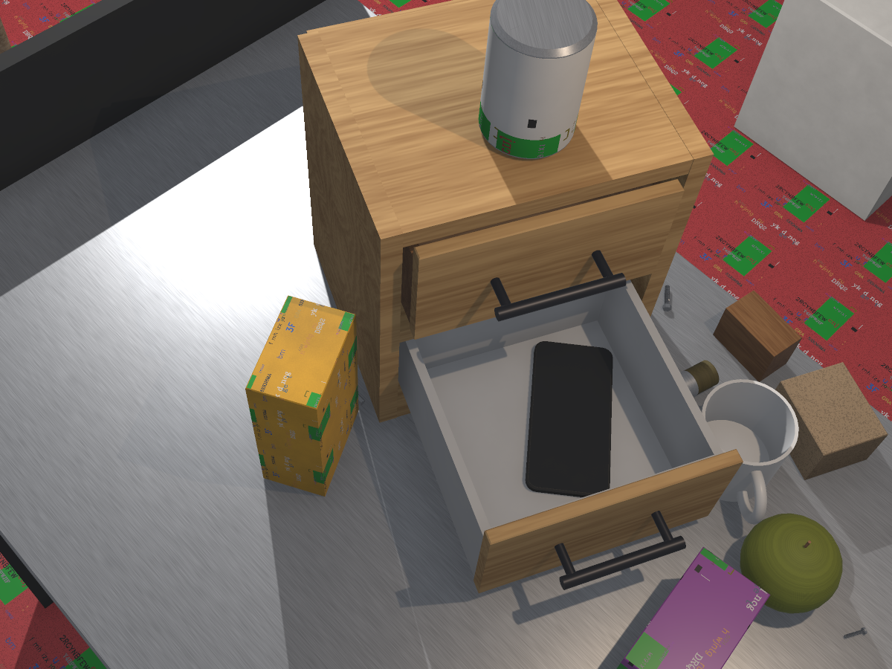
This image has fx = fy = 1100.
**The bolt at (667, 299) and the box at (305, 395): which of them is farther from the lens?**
bolt

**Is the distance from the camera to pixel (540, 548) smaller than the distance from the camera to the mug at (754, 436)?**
Yes

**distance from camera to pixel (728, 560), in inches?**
38.1

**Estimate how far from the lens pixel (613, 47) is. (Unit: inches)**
35.3

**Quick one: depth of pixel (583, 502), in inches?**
33.4

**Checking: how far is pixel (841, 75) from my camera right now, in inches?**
85.6

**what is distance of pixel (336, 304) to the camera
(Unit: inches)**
42.6

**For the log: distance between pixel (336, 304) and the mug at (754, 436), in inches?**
16.5

